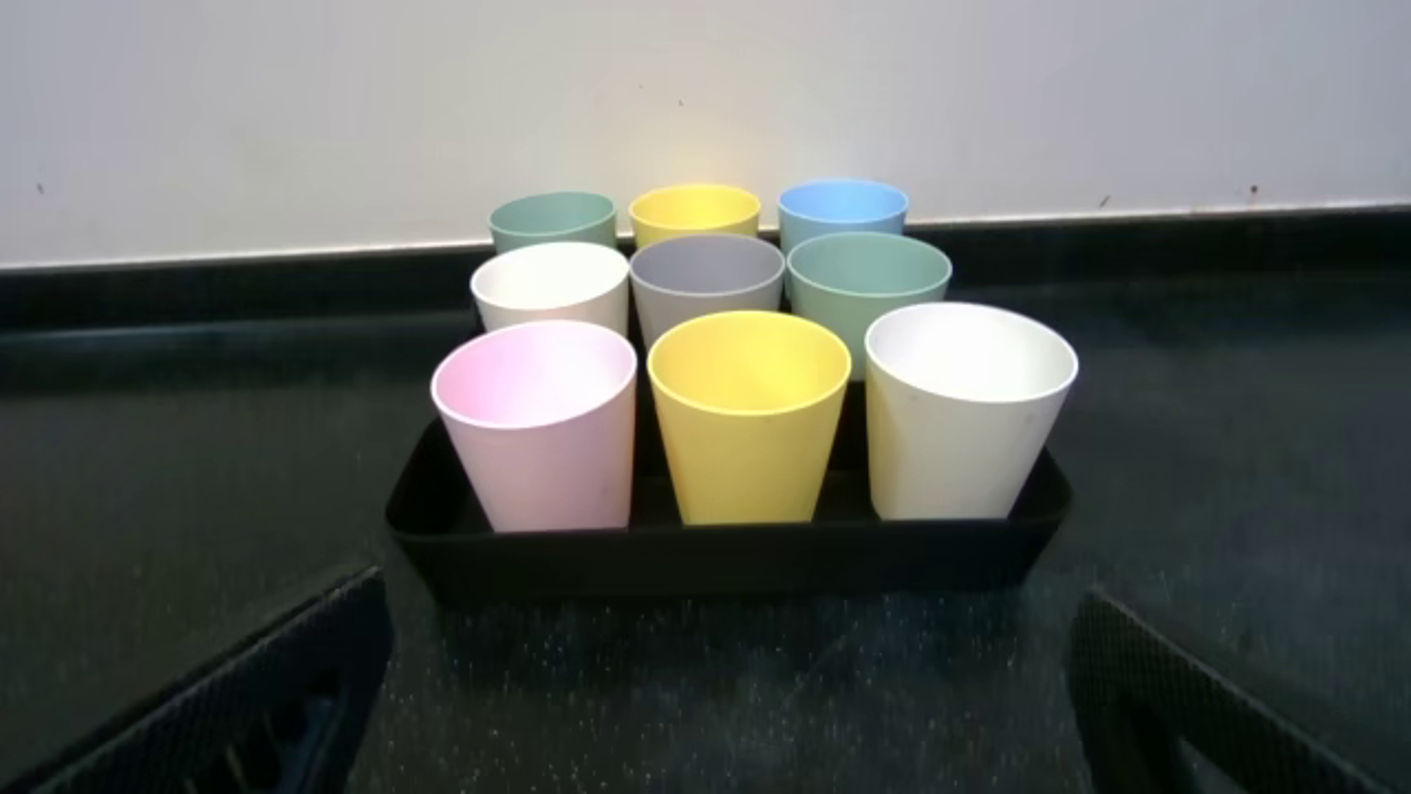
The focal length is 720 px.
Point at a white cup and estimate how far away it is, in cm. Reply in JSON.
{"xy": [973, 367], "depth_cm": 28.7}
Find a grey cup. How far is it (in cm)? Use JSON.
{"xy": [702, 274], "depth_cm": 37.0}
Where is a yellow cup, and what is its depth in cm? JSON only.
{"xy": [746, 367], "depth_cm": 30.2}
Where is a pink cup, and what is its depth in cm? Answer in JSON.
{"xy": [536, 382], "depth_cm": 30.7}
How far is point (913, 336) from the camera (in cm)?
28.7
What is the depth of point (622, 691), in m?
0.252
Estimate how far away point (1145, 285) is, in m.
0.483
